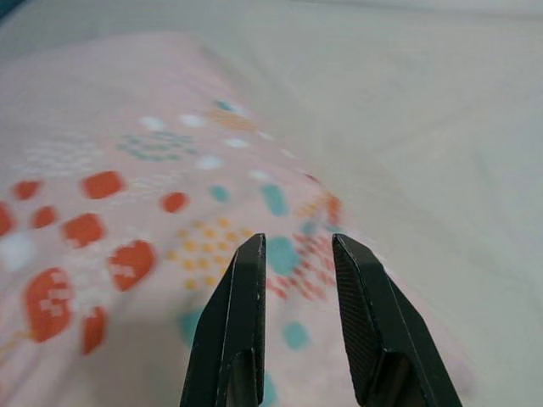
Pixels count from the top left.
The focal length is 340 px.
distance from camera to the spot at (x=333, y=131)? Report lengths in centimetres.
53.2 centimetres

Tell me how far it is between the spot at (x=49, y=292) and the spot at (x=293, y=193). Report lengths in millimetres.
192 millimetres

